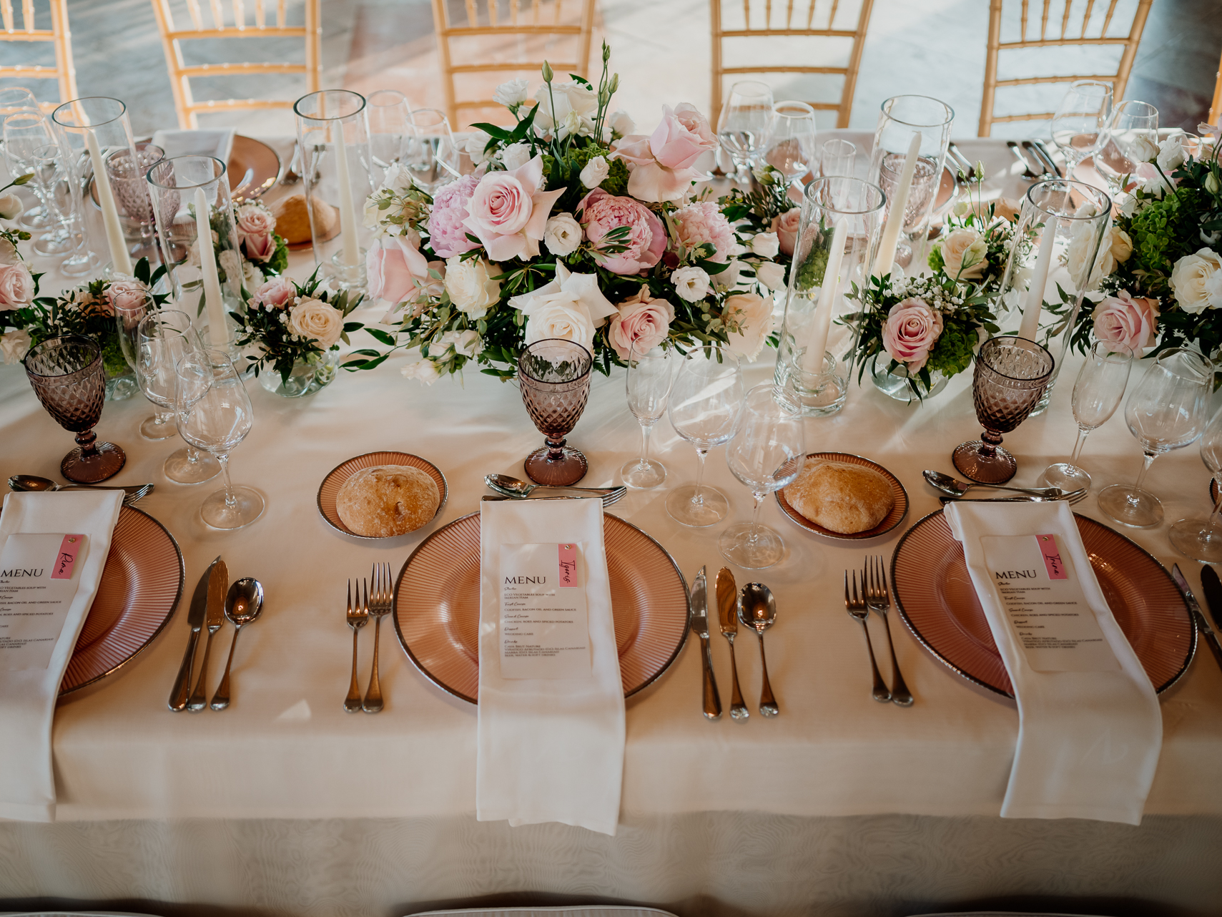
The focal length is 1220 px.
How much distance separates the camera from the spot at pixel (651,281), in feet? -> 4.8 feet or so.
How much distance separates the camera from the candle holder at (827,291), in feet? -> 4.9 feet or so.
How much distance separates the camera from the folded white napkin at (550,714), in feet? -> 3.9 feet or so.
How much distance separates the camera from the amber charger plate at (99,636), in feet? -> 4.2 feet or so.
